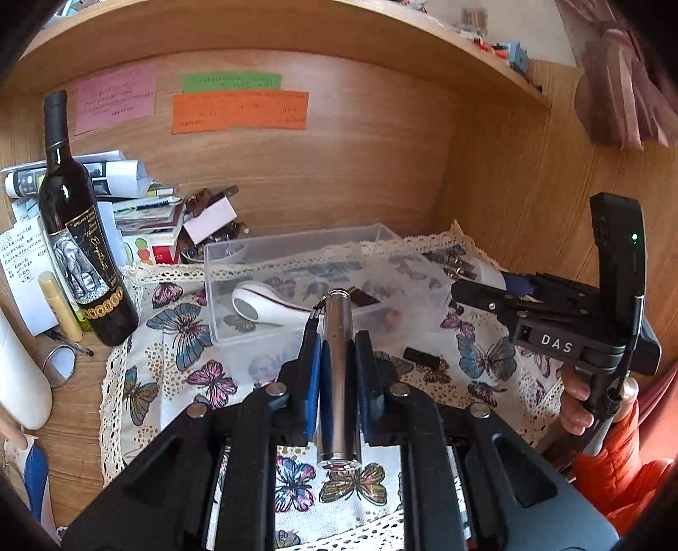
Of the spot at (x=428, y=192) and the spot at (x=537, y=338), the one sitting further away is the spot at (x=428, y=192).
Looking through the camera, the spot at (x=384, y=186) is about 49 cm away.
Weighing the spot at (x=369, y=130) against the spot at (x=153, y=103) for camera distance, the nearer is the spot at (x=153, y=103).
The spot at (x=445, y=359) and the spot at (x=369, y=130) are 38 cm apart.
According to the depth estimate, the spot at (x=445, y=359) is 28 cm from the camera.
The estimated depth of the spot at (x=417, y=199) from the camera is 54 cm.
